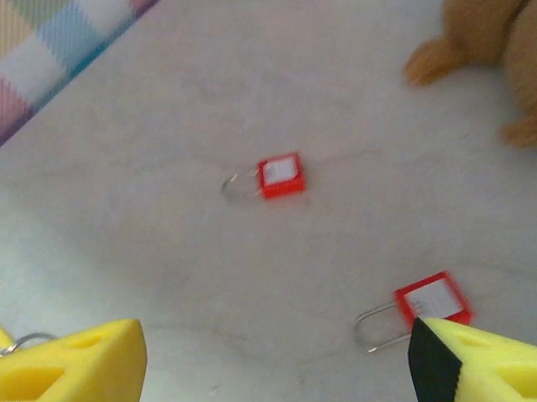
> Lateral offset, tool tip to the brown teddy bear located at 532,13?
224mm to the right
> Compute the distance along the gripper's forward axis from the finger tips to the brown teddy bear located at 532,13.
~321mm
